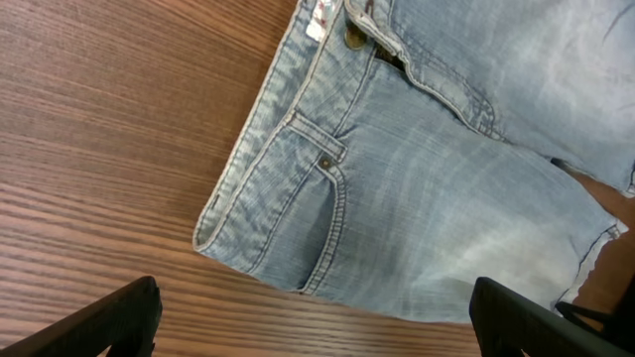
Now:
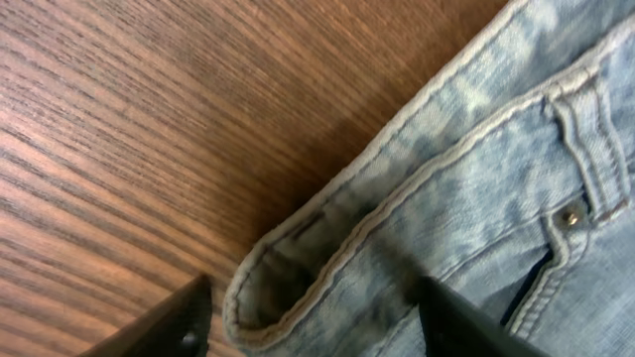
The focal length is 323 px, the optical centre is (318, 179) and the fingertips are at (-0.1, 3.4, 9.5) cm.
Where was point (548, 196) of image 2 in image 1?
[309, 158]
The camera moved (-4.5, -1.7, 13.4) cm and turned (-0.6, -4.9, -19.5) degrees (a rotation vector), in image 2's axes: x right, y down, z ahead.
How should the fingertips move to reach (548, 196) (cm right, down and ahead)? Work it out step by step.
Same point in image 1: (309, 158)
Lens distortion: small
Without the rotation = (309, 158) rotated by (0.6, 4.9, 19.5) degrees = (344, 157)
Disparity in x = 344 - 548 = -204 px
Pixels from centre = 344 - 318 = 26 px
Depth = (focal length × move right - pixels from centre × move ahead) / disparity = (323 × (-4.5) - 26 × 13.4) / (-204) = (-1453.5 - 348.4) / (-204) = -1801.9 / (-204) = 8.8 cm
Right of the camera = (x - centre x) × depth / focal length = (548 - 318) × 8.8 / 323 = 6.3 cm
Down from the camera = (y - centre y) × depth / focal length = (196 - 179) × 8.8 / 323 = 0.5 cm
From the fingertips = (right, down, depth) - fingertips = (6.3, 0.5, 8.8) - (-0.1, 3.4, 9.5) = (6.4, -2.9, -0.7) cm
Between the fingers? no
